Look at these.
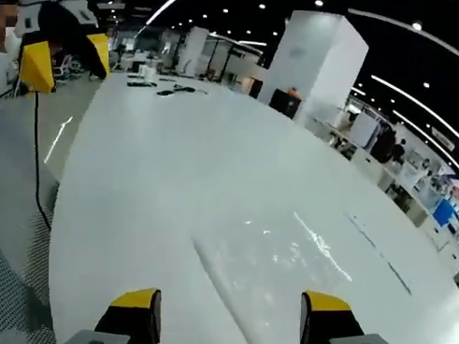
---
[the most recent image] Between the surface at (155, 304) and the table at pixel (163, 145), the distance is 378 millimeters.
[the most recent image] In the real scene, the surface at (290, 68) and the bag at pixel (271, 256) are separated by 3234 millimeters, point to point.
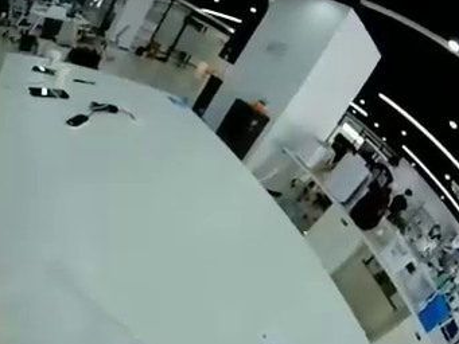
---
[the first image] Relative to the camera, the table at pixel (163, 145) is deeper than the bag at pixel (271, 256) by 166 millimeters.
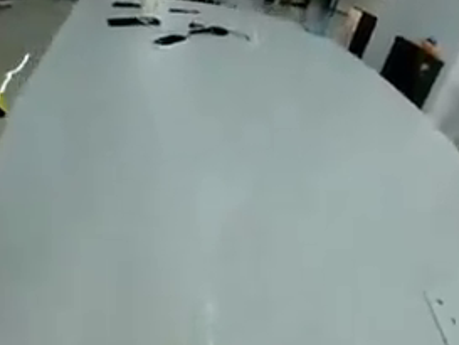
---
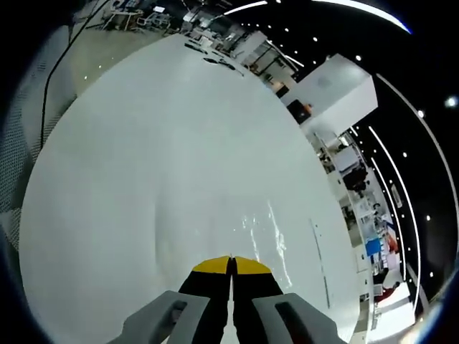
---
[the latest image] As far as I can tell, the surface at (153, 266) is 120 millimeters from the camera.
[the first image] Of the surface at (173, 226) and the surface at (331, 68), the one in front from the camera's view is the surface at (173, 226).
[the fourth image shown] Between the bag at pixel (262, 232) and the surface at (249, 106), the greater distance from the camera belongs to the surface at (249, 106).
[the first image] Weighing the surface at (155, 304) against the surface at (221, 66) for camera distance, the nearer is the surface at (155, 304).
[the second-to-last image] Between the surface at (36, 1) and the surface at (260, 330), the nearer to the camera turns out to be the surface at (260, 330).
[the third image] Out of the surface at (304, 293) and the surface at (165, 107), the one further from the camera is the surface at (165, 107).
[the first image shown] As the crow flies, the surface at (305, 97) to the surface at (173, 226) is 2860 millimeters.
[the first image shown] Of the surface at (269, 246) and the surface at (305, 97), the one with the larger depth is the surface at (305, 97).
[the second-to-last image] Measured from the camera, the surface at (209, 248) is 381 millimeters away.
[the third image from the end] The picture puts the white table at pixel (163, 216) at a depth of 713 millimeters.
